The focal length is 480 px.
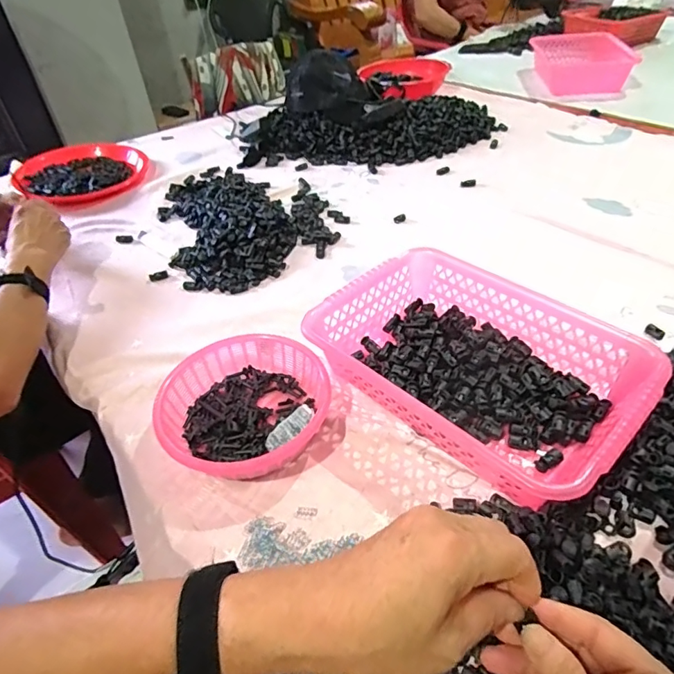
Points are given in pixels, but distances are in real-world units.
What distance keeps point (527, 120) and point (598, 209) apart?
0.401 m

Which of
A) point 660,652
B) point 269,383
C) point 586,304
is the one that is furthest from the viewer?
point 586,304

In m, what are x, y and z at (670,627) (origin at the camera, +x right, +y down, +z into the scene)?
(0.223, 0.194, 0.323)

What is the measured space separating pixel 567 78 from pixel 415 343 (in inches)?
44.06

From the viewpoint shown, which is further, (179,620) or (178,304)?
(178,304)

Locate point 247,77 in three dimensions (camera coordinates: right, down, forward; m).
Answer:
(-0.295, -0.860, 1.567)

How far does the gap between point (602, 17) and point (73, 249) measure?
1.707 metres

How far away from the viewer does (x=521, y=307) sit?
1.740 ft

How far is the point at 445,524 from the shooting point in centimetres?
25.3

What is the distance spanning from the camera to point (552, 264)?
2.246ft

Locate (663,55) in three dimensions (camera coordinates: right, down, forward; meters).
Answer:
(0.974, -0.841, 1.416)

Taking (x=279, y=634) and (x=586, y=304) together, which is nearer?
(x=279, y=634)

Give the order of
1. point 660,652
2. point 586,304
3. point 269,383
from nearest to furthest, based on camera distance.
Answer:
point 660,652
point 269,383
point 586,304

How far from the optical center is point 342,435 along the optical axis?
489 mm

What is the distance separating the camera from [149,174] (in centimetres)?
98.7

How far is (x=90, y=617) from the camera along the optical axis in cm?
25.2

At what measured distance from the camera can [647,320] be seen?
581mm

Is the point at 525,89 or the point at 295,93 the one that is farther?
the point at 525,89

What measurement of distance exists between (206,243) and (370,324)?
32.5cm

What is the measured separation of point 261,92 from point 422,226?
112.2cm

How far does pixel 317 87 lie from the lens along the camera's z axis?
104.8 cm

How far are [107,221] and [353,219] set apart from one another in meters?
0.444

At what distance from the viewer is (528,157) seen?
3.111ft
